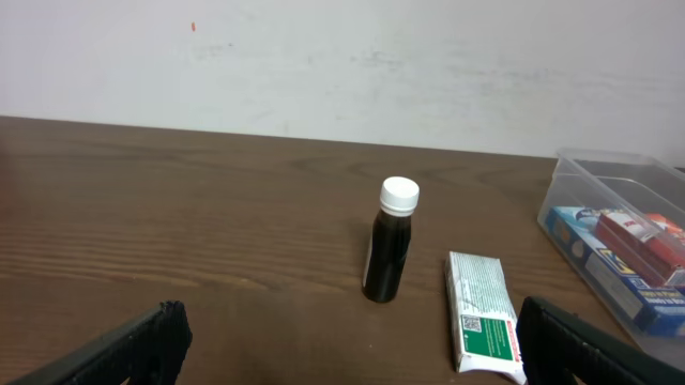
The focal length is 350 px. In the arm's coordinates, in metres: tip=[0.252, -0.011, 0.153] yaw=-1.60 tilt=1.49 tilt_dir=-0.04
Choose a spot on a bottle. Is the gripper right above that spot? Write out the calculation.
Bottle: at (391, 235)
Going straight down, the gripper lands: below the picture
Gap right in the picture: about 0.049 m
Gap up in the picture: about 0.160 m
Picture right, in the arm's axes = (cos(yaw), sin(yaw)) = (cos(-1.60), sin(-1.60)) = (-0.029, -1.000)
Picture up, in the arm's axes = (-sin(yaw), cos(yaw)) = (1.000, -0.029)
Move = gap right * picture right + gap up * picture up = 0.049 * (-0.029, -1.000) + 0.160 * (1.000, -0.029) = (0.159, -0.054) m
New position = tip + move = (0.252, -0.011) + (0.159, -0.054) = (0.411, -0.065) m
Distance to move = sqrt(0.159^2 + (-0.054)^2) = 0.168 m
Lined up (within 0.02 m)? 0.168 >= 0.02, so no
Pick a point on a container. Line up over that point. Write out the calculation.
Container: at (591, 183)
Going straight down, the gripper lands: below the picture
Gap right in the picture: about 0.260 m
Gap up in the picture: about 0.241 m
Picture right, in the arm's axes = (cos(yaw), sin(yaw)) = (cos(-1.60), sin(-1.60)) = (-0.029, -1.000)
Picture up, in the arm's axes = (-sin(yaw), cos(yaw)) = (1.000, -0.029)
Move = gap right * picture right + gap up * picture up = 0.260 * (-0.029, -1.000) + 0.241 * (1.000, -0.029) = (0.233, -0.267) m
New position = tip + move = (0.252, -0.011) + (0.233, -0.267) = (0.485, -0.278) m
Distance to move = sqrt(0.233^2 + (-0.267)^2) = 0.354 m
Lined up before the move (within 0.02 m)? 0.354 >= 0.02, so no
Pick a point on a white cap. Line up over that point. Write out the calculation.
White cap: at (400, 187)
Going straight down, the gripper lands: below the picture
Gap right in the picture: about 0.051 m
Gap up in the picture: about 0.171 m
Picture right, in the arm's axes = (cos(yaw), sin(yaw)) = (cos(-1.60), sin(-1.60)) = (-0.029, -1.000)
Picture up, in the arm's axes = (-sin(yaw), cos(yaw)) = (1.000, -0.029)
Move = gap right * picture right + gap up * picture up = 0.051 * (-0.029, -1.000) + 0.171 * (1.000, -0.029) = (0.170, -0.056) m
New position = tip + move = (0.252, -0.011) + (0.170, -0.056) = (0.422, -0.067) m
Distance to move = sqrt(0.170^2 + (-0.056)^2) = 0.179 m
Lined up before the move (within 0.02 m)? 0.179 >= 0.02, so no
